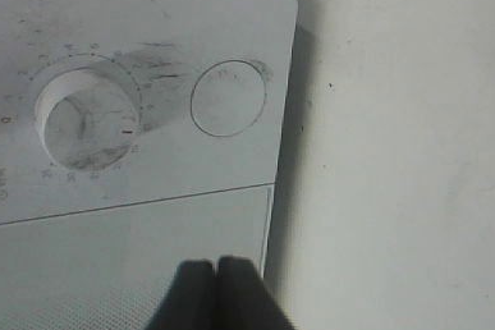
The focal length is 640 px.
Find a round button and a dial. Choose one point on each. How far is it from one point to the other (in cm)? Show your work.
Round button: pixel (230, 94), depth: about 27.4 cm
Dial: pixel (86, 113), depth: about 23.4 cm
Gap in the image plane: about 5.5 cm
Depth gap = 27.4 - 23.4 = 4.0 cm
Total distance = sqrt(gap in the image plane^2 + depth gap^2) = sqrt(5.5^2 + 4.0^2) = 6.8 cm
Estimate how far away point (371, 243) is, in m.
0.268
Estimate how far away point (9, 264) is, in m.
0.270
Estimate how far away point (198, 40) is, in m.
0.257
